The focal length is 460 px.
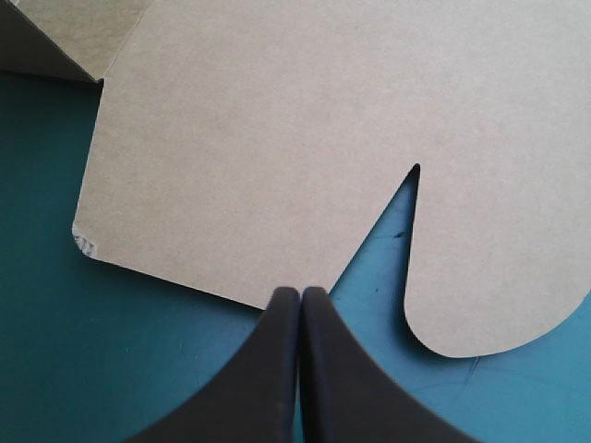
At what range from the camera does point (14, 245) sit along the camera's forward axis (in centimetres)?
23.0

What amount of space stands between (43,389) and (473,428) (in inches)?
7.20

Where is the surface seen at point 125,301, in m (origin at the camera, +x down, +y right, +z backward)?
(0.048, -0.081, -0.219)

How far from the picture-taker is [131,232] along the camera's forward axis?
0.224 m

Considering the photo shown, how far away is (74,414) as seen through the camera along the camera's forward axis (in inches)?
7.79

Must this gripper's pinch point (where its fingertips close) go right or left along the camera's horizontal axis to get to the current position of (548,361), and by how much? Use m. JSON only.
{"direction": "right", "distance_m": 0.108}

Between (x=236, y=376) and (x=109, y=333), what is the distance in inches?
6.30

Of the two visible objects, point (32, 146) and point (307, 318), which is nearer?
point (307, 318)

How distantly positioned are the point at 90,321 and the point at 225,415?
0.573 feet

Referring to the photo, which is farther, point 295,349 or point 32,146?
point 32,146

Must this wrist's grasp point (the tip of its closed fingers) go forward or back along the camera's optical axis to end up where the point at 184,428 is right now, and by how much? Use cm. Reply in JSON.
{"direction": "back", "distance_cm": 6.1}

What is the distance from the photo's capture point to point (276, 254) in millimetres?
218

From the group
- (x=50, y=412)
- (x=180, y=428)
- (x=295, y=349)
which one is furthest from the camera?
(x=50, y=412)

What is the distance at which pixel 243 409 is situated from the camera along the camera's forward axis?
0.067 meters

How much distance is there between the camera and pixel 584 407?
0.189m

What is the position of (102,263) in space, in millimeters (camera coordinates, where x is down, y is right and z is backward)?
(31, -94, -227)

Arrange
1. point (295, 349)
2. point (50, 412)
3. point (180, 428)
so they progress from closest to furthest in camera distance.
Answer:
1. point (180, 428)
2. point (295, 349)
3. point (50, 412)

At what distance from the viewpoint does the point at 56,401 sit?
0.200 m

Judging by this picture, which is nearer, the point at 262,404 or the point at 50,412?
the point at 262,404

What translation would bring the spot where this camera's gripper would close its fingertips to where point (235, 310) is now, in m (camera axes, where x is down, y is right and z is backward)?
(0.020, -0.029, -0.094)

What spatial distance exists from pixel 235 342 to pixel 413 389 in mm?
80

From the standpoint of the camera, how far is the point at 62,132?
261 millimetres

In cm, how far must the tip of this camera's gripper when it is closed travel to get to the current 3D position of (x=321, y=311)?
2.2

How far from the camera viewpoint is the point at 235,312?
216 mm

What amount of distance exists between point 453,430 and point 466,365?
0.490ft

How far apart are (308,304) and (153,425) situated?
0.050 metres

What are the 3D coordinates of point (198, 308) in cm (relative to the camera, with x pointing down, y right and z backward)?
(5.2, -4.6, -21.8)
